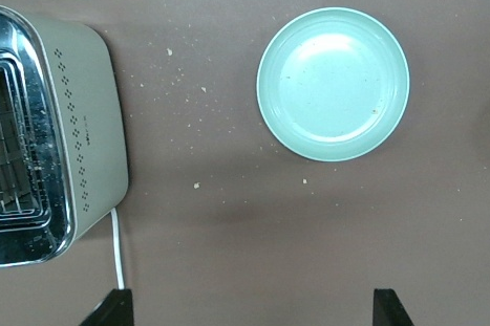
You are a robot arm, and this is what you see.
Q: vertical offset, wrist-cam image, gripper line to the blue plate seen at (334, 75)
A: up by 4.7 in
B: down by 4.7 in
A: A
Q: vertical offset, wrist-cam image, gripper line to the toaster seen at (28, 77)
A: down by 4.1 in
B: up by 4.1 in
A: B
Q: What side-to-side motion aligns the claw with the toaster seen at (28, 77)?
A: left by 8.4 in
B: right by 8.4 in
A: A
